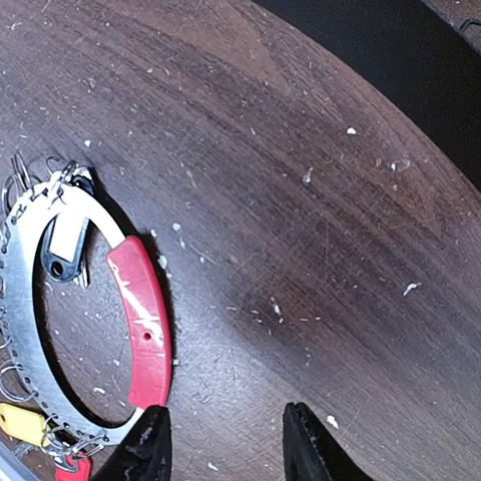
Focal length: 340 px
[request] A person stands across from the camera looking straight at it. To that person, is the red sleeve seen at <142, 331> on the left or right side of the black tag seen at <63, 251>?
A. left
B. right
[reply] A
[request] Suppose a fan blew on the black tag seen at <63, 251> from the side that faces away from the centre of the picture. Which way would it get pushed, left or right?
A. right
B. left
[reply] A
[request] If y increases upward from the bottom of the image, is the y of the red sleeve seen at <142, 331> minus the y of the black tag seen at <63, 251> negative or positive?
A. positive
B. negative
[reply] B
